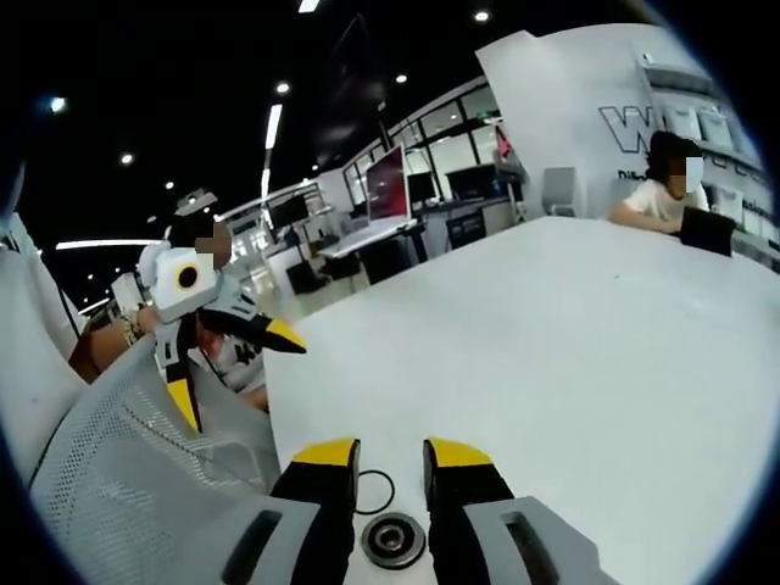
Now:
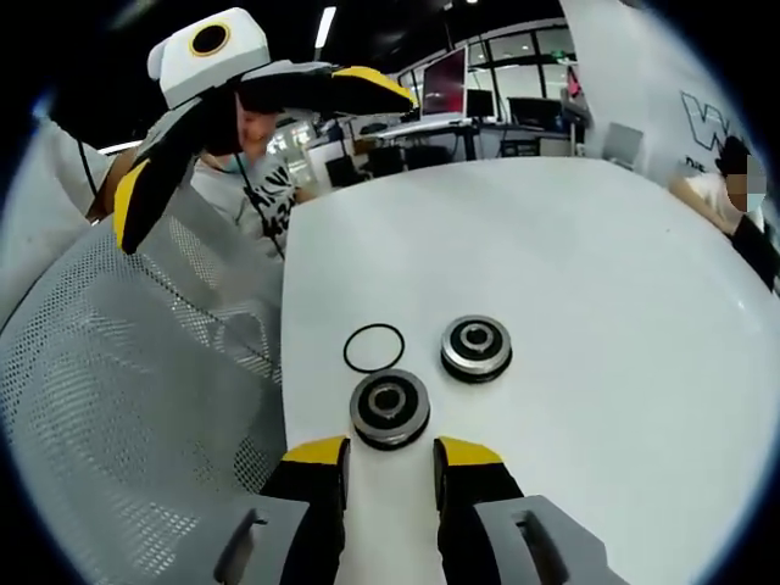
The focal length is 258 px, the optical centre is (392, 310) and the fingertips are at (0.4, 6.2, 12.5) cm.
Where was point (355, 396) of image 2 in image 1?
[364, 534]
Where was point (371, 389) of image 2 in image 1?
[376, 530]
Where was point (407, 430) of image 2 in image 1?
[409, 555]
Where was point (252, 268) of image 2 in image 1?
[231, 401]
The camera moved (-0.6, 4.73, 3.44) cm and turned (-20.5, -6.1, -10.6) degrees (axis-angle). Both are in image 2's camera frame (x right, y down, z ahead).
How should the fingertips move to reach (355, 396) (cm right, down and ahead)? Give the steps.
In image 1: (364, 534)
Lens distortion: too large to triangulate
Estimated depth ≈ 13.3 cm
Right of the camera ≈ -2.0 cm
Down from the camera ≈ 4.6 cm
From the fingertips = (right, down, depth) - fingertips = (-2.0, 4.6, 13.3) - (0.4, 6.2, 12.5) = (-2.4, -1.6, 0.8) cm
If I closed now, would that point be between the fingertips? maybe
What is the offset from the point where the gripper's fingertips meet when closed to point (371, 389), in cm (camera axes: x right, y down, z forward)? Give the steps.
In image 1: (376, 530)
Lens distortion: too large to triangulate
Estimated depth ≈ 13.4 cm
Right of the camera = (x - centre x) * depth / focal length = (371 - 392) * 13.4 / 258 = -1.1 cm
Down from the camera = (y - centre y) * depth / focal length = (389 - 310) * 13.4 / 258 = 4.1 cm
From the fingertips = (right, down, depth) - fingertips = (-1.1, 4.1, 13.4) - (0.4, 6.2, 12.5) = (-1.5, -2.1, 0.9) cm
If I closed now, would that point be between the fingertips? no
